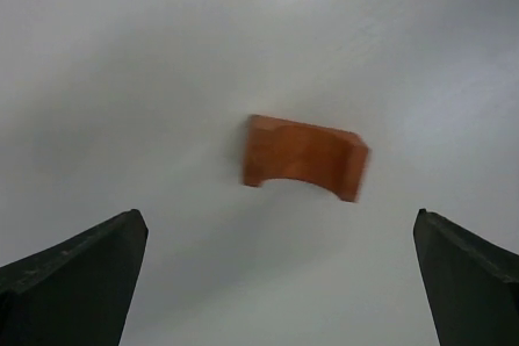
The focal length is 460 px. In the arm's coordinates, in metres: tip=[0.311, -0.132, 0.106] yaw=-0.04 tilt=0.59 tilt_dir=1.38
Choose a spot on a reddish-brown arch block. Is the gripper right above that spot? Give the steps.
Reddish-brown arch block: at (329, 158)
Going straight down, the gripper lands at: (267, 160)
Offset right in the picture ≈ 0.033 m
Offset up in the picture ≈ -0.005 m
Picture right, in the arm's axes = (cos(yaw), sin(yaw)) = (cos(-0.04), sin(-0.04)) = (0.999, -0.040)
Picture up, in the arm's axes = (-sin(yaw), cos(yaw)) = (0.040, 0.999)
Move = offset right * picture right + offset up * picture up = 0.033 * (0.999, -0.040) + (-0.005) * (0.040, 0.999) = (0.033, -0.006) m
Target = tip + move = (0.311, -0.132) + (0.033, -0.006) = (0.344, -0.138) m
Length of the move = sqrt(0.033^2 + (-0.006)^2) = 0.034 m
Lined up (within 0.02 m)? 0.034 >= 0.02, so no
